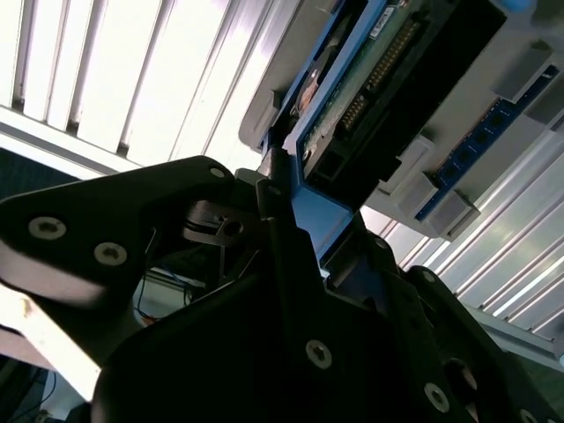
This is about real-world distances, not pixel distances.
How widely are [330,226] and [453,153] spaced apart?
195mm

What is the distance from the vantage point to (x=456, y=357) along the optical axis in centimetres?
10.0

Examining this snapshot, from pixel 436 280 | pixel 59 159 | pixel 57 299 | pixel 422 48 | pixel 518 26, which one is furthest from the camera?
pixel 59 159

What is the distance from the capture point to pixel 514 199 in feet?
1.003

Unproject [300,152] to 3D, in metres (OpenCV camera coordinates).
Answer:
(0.008, -0.023, 0.145)

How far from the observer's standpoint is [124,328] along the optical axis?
0.230ft

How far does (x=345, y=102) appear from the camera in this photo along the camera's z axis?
0.118m

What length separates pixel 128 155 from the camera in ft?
0.935

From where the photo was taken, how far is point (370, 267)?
0.365 feet

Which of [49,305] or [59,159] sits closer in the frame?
[49,305]

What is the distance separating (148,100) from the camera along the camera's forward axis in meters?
0.261

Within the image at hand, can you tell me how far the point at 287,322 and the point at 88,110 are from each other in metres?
0.265

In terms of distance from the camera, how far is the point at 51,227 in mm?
70

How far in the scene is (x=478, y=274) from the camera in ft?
1.161

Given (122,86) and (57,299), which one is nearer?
(57,299)

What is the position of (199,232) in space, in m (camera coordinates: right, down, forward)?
(-0.025, 0.007, 0.107)

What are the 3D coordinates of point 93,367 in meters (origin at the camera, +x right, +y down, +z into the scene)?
(-0.034, 0.028, 0.062)

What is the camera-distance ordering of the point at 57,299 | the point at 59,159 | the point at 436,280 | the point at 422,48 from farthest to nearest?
the point at 59,159
the point at 436,280
the point at 422,48
the point at 57,299

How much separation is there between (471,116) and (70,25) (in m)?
0.293

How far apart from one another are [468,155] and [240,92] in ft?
0.578

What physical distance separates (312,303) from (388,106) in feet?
0.215

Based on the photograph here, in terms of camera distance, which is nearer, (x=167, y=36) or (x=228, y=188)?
(x=228, y=188)
